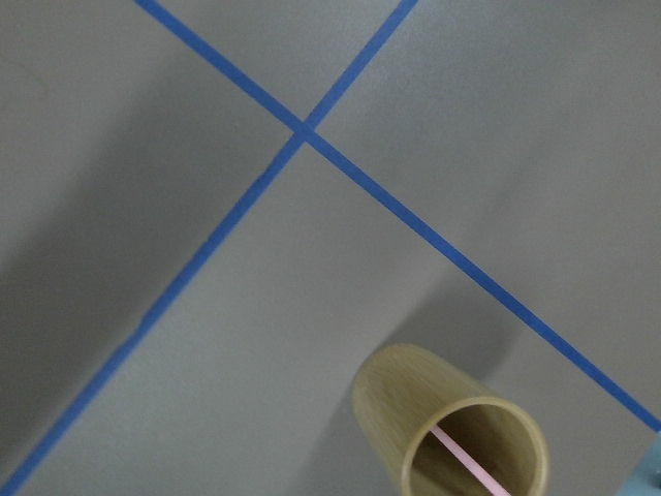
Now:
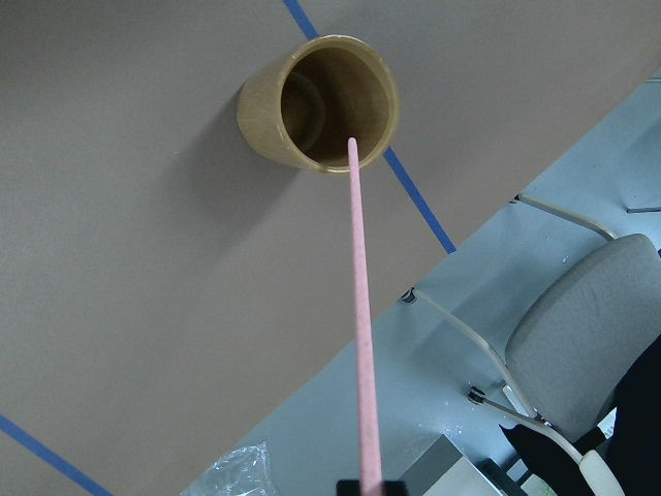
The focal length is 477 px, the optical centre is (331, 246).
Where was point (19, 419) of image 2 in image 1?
out of view
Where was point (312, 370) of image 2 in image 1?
out of view
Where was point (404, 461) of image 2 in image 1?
out of view
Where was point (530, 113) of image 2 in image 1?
out of view
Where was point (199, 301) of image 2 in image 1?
out of view
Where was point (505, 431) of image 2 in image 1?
out of view
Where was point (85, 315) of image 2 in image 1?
out of view
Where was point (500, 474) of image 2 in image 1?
out of view
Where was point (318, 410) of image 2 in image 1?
out of view
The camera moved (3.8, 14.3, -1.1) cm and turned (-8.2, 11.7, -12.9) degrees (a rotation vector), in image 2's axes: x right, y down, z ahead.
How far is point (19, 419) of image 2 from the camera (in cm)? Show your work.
Same point in image 1: out of view, so can't triangulate
Depth by eye ~ 39.3 cm
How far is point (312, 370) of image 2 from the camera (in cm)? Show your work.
Same point in image 1: out of view, so can't triangulate
Depth by eye ~ 47.3 cm
